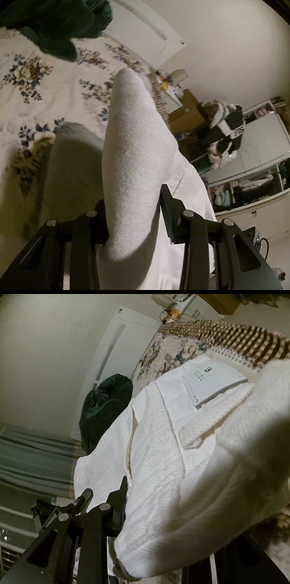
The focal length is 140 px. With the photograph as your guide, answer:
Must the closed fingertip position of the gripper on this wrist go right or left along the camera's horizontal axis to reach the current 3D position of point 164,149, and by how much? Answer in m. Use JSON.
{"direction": "right", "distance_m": 0.020}

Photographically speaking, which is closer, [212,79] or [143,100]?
[143,100]

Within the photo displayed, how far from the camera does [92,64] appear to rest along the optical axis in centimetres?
59.4

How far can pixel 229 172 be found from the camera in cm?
224.5

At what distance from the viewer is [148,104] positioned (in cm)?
12.1

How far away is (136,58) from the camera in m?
1.136

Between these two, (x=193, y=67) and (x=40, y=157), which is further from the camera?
(x=193, y=67)

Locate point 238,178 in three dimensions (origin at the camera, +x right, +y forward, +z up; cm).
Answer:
(178.2, 208.7, -60.7)

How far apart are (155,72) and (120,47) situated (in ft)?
1.670

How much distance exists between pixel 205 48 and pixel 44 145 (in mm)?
1775

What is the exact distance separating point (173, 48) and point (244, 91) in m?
1.561

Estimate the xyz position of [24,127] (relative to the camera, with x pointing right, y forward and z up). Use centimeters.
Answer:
(-31.5, 25.5, 5.3)

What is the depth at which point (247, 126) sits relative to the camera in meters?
2.192

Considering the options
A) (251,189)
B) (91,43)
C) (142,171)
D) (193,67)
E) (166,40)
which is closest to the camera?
(142,171)

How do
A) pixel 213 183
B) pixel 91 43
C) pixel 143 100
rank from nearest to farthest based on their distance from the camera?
pixel 143 100
pixel 91 43
pixel 213 183

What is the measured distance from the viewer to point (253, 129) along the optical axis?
82.33 inches

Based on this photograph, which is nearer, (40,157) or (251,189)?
(40,157)

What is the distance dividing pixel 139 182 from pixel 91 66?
70.5 centimetres

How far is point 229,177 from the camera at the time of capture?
2212mm

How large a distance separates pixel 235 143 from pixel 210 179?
115.6 centimetres

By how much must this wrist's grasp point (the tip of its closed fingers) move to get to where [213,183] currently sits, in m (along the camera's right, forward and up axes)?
(1.370, 2.280, -0.695)

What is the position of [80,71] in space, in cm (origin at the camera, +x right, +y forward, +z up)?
(-28.4, 50.6, 33.7)

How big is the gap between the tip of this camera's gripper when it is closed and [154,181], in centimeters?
4.1

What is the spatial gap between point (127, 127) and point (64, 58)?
0.612 m

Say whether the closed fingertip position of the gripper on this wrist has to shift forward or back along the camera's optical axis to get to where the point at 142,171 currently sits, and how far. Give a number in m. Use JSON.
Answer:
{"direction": "back", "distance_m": 0.040}

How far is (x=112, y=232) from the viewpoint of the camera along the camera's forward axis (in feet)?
0.218

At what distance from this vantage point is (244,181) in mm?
1999
